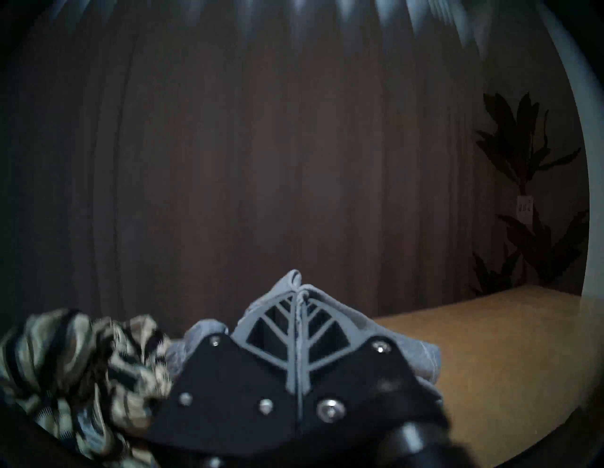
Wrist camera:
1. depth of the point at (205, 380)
6.0 centimeters
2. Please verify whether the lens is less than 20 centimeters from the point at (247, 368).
yes
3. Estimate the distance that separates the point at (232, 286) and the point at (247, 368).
86.2 centimeters
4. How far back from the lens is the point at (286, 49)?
88.3 centimeters
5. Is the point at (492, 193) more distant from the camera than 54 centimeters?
yes
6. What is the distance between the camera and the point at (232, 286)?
87.7 centimeters
